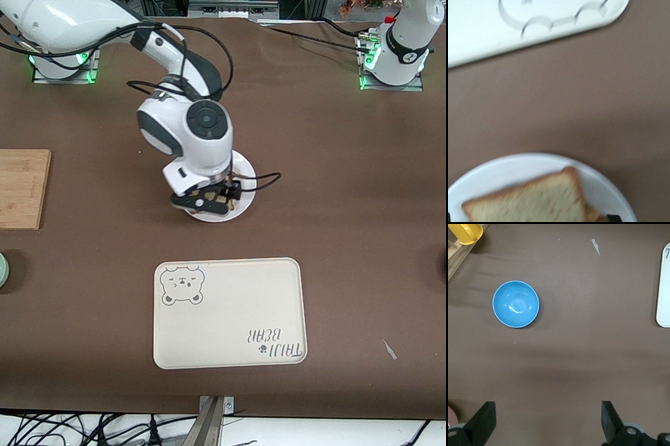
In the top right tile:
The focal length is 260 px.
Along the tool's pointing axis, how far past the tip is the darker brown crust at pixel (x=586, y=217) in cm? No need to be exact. Approximately 7 centimeters.
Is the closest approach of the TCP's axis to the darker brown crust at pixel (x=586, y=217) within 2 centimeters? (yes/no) no
